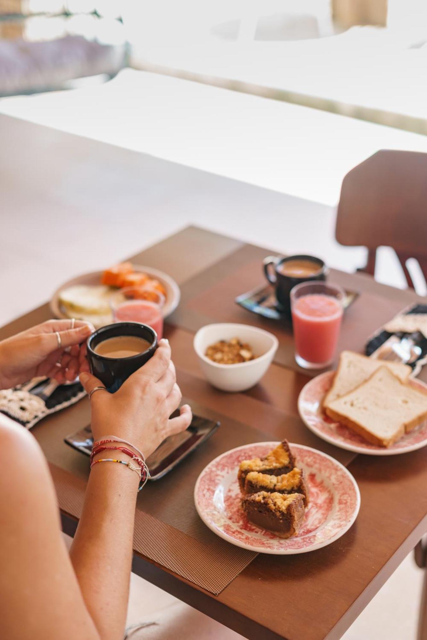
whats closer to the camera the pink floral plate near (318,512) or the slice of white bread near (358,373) pink floral plate
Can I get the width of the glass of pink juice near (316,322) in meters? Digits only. 0.06
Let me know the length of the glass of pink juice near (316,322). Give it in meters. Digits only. 0.11
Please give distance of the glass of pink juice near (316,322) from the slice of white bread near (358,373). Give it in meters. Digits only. 0.09
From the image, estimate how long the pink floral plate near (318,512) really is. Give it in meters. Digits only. 0.18
